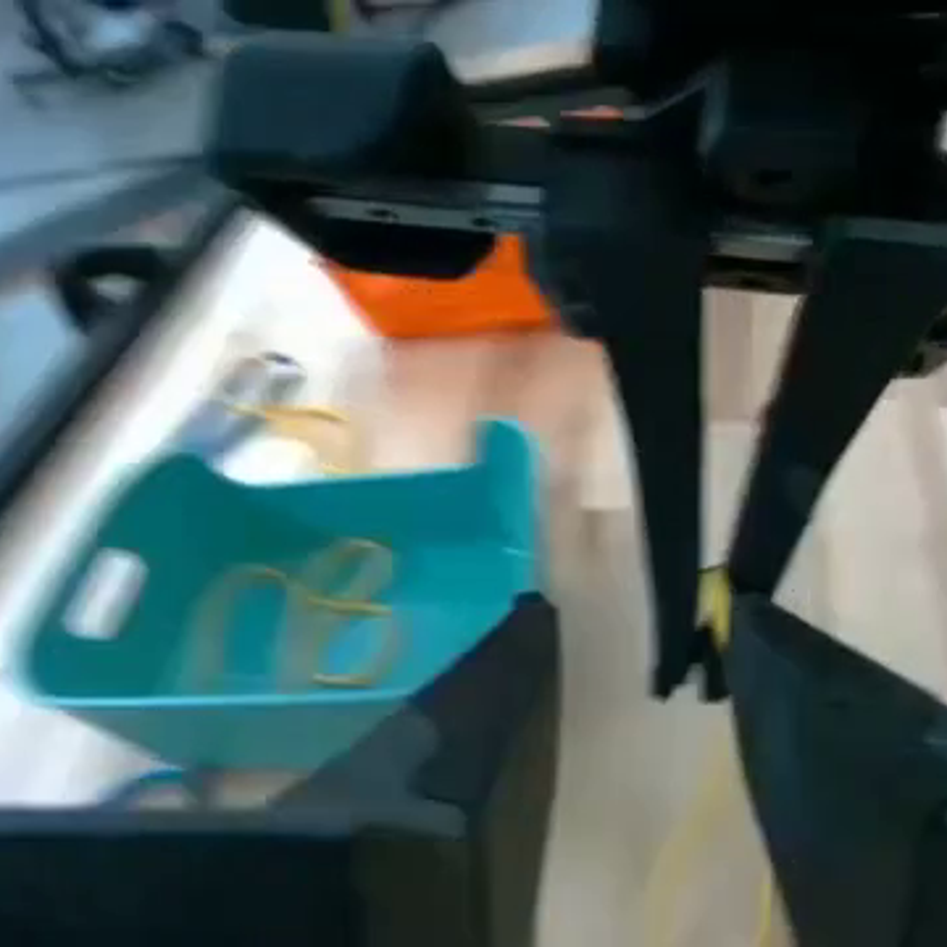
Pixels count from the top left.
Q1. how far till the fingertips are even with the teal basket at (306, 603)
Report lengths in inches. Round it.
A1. ~7 inches

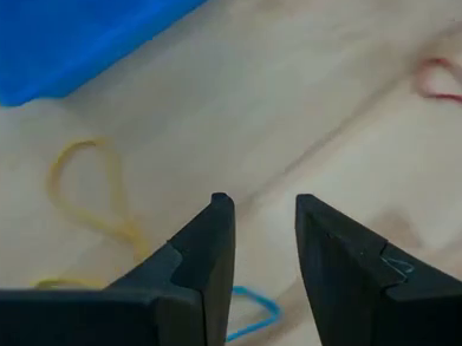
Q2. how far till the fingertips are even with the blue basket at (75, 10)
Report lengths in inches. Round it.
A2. ~5 inches

